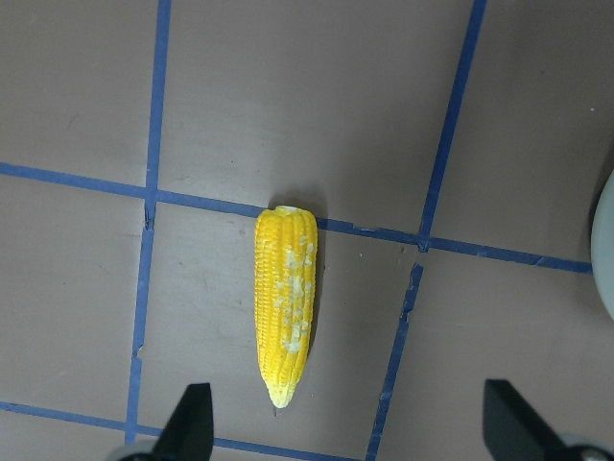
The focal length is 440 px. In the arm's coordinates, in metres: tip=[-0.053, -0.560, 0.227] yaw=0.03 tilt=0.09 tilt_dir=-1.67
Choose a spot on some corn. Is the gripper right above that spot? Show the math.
Corn: pixel (286, 230)
Where the gripper would land: (328, 242)
Gap right in the image ~ -0.033 m
Gap up in the image ~ 0.021 m
Image right, in the arm's axes = (cos(yaw), sin(yaw)) = (cos(0.03), sin(0.03)) = (1.000, 0.030)
Image up, in the arm's axes = (-sin(yaw), cos(yaw)) = (-0.030, 1.000)
Move = gap right * image right + gap up * image up = -0.033 * (1.000, 0.030) + 0.021 * (-0.030, 1.000) = (-0.034, 0.020) m
New position = tip + move = (-0.053, -0.560) + (-0.034, 0.020) = (-0.087, -0.540) m
Distance to move = sqrt((-0.034)**2 + 0.020**2) = 0.039 m
Lined up (within 0.02 m)? 0.039 >= 0.02, so no
